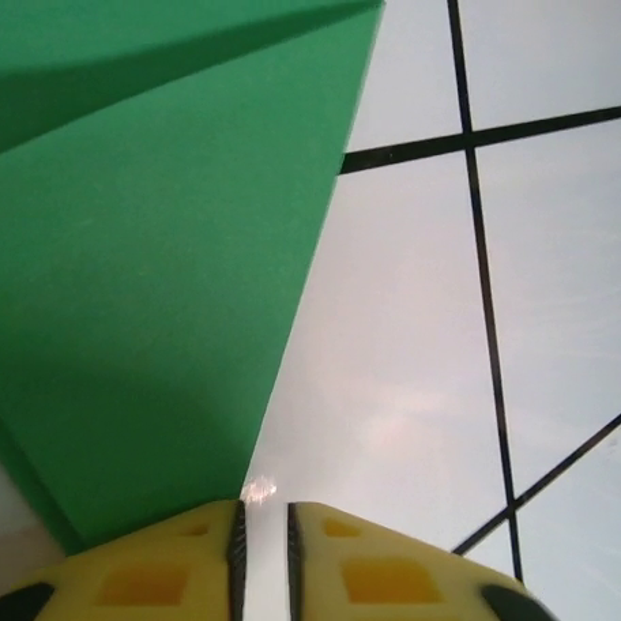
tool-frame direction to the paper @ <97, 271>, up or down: up
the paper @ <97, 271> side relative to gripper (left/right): left
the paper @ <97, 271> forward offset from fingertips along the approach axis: 6 mm
